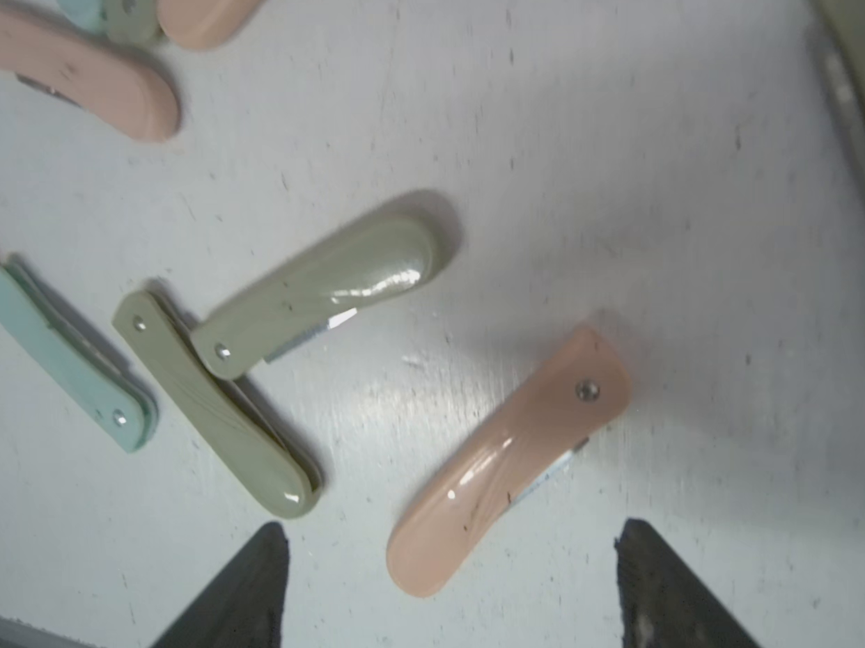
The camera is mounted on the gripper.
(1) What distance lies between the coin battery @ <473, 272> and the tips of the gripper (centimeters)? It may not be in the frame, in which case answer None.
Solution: None
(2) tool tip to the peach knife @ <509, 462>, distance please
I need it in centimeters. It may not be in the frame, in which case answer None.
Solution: About 3.7 centimeters.
